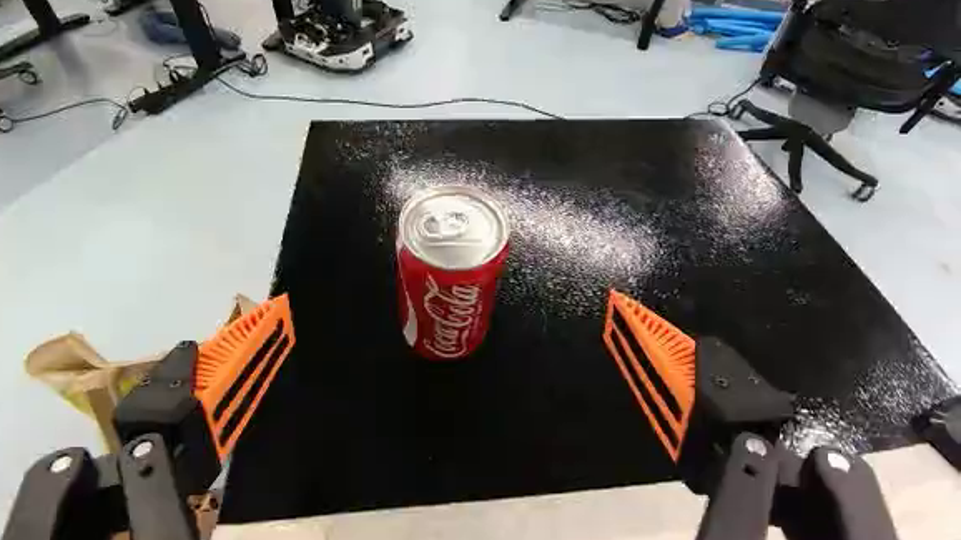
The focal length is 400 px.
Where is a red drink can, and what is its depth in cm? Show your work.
Location: (453, 241)
Edges: (399, 273), (501, 273)
Span in pixels = 501 - 399 = 102 px
True span ≈ 5.3 cm
Depth = focal length × true span / span in pixels = 400 × 5.3 / 102 = 20.8 cm
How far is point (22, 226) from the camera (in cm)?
128.6
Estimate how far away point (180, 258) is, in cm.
123.8
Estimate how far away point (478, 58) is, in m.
2.220
